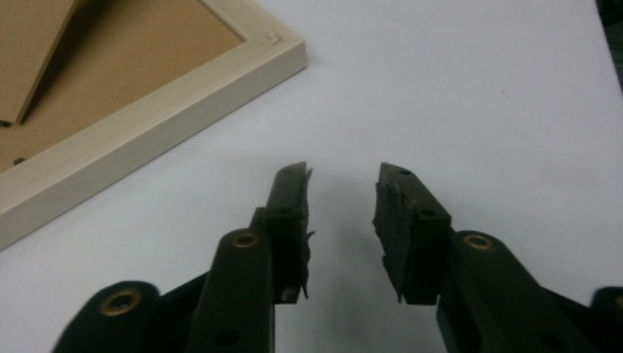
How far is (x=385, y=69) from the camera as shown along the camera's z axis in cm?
18.9

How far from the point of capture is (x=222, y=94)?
167 mm

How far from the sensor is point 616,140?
15.6 cm

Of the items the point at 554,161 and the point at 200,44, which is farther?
the point at 200,44

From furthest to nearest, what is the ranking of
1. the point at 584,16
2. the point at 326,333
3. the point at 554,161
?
the point at 584,16, the point at 554,161, the point at 326,333

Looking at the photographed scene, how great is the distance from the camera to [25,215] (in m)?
0.14

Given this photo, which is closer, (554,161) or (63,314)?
(63,314)

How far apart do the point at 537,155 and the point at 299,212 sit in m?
0.14

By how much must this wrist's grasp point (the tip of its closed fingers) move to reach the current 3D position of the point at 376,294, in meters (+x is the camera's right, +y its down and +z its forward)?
(0.017, 0.041, 0.014)

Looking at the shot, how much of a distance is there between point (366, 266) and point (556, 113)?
0.13m

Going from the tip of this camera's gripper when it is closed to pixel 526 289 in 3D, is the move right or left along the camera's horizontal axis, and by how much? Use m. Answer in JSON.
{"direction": "right", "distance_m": 0.029}

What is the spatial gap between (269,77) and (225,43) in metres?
0.04

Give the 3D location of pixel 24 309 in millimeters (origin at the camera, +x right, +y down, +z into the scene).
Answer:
(-119, 55, 131)

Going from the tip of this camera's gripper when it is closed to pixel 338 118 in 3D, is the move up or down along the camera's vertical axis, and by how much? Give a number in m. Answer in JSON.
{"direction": "up", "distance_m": 0.038}

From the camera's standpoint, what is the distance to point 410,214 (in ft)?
0.24

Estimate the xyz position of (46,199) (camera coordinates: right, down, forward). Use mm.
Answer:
(-120, 10, 143)

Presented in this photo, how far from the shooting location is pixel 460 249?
66mm

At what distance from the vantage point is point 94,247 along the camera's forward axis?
143mm

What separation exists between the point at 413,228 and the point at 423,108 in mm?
117

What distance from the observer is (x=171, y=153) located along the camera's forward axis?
0.17 meters

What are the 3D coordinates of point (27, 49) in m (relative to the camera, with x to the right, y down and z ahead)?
(-0.158, -0.070, 0.176)

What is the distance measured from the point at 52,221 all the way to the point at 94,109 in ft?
0.21

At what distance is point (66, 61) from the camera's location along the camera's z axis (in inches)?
7.78

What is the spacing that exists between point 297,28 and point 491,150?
0.14 m

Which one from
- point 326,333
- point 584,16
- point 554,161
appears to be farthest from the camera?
point 584,16

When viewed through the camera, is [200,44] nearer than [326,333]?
No

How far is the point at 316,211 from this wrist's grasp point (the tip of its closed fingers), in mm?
36
